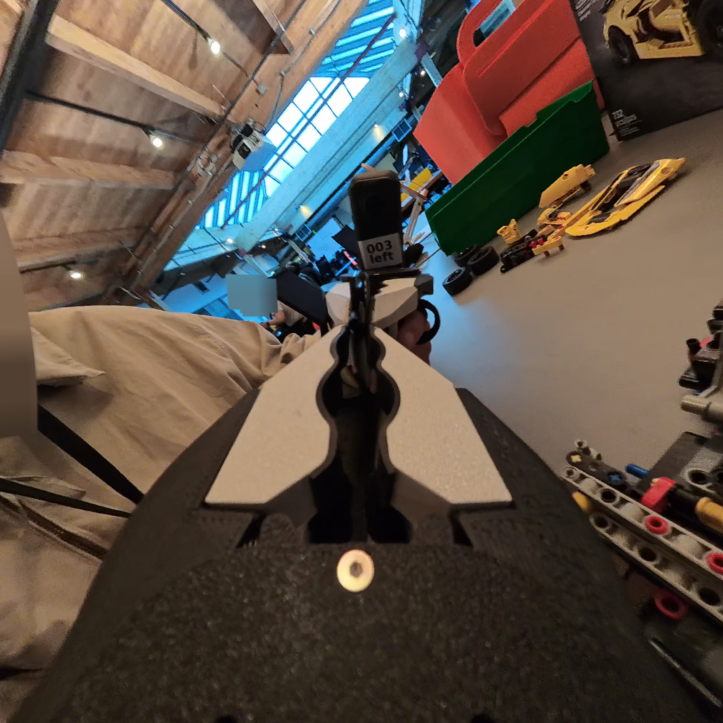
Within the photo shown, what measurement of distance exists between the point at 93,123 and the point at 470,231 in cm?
449.0

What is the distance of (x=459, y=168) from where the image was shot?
85.1cm

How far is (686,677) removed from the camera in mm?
87

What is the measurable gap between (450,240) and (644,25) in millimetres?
311

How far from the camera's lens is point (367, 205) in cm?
26.7

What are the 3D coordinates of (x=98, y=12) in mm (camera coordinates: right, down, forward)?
(-2091, -2781, 2415)

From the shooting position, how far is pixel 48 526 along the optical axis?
254 millimetres

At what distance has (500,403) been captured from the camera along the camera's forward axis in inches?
9.52

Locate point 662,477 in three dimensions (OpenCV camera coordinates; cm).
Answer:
(12.7, 4.9, 12.8)

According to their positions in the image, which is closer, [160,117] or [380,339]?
[380,339]

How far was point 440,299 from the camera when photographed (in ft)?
1.67

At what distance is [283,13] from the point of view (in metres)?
3.75

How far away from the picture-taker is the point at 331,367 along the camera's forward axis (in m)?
0.10

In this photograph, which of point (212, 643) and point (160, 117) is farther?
point (160, 117)

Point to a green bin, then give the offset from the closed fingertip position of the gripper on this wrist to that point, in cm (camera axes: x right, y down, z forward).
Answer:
(520, 188), offset (26.7, -27.5, 35.5)

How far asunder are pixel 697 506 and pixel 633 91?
561 mm

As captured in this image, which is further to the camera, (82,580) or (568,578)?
(82,580)

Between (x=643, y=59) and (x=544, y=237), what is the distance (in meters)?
0.23
